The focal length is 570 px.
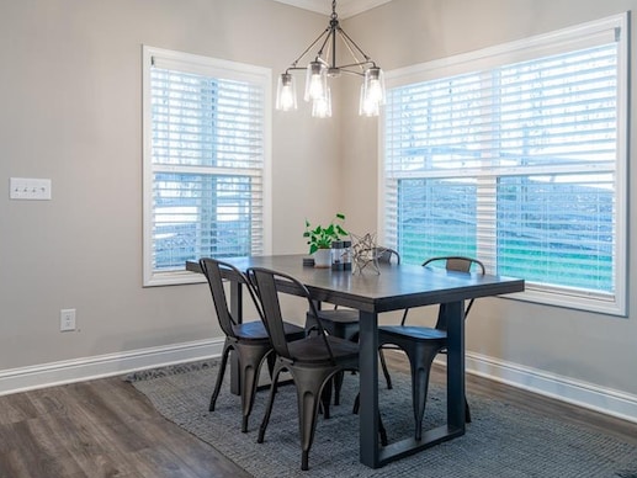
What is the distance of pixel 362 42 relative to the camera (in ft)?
15.1

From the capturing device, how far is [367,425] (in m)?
2.37

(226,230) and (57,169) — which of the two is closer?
(57,169)

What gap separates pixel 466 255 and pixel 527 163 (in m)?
0.76

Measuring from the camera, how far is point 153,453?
2.56 metres

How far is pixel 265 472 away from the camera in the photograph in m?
2.36

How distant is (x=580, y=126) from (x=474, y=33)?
3.29ft

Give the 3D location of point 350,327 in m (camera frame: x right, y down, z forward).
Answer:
(0.18, 0.48, 3.14)

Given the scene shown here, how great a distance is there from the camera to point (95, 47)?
3.61 metres

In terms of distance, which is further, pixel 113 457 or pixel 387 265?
pixel 387 265

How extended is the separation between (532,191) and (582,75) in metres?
0.70

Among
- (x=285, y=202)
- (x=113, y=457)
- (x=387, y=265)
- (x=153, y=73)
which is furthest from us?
(x=285, y=202)

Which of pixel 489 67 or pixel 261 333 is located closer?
pixel 261 333

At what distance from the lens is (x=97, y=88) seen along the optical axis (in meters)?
3.64

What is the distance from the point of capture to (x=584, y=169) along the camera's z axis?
312 cm

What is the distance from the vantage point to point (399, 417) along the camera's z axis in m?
2.96

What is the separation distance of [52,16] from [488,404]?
3.40 metres

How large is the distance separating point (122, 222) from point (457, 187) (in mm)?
2251

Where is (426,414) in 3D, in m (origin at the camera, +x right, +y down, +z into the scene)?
(0.57, 0.92, 2.99)

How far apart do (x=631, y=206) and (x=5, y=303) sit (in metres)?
3.51

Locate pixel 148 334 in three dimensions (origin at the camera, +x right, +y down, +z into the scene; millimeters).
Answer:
(-1150, 646, 3912)

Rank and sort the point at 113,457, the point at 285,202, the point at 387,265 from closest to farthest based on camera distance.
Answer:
the point at 113,457, the point at 387,265, the point at 285,202

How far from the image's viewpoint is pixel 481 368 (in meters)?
3.72
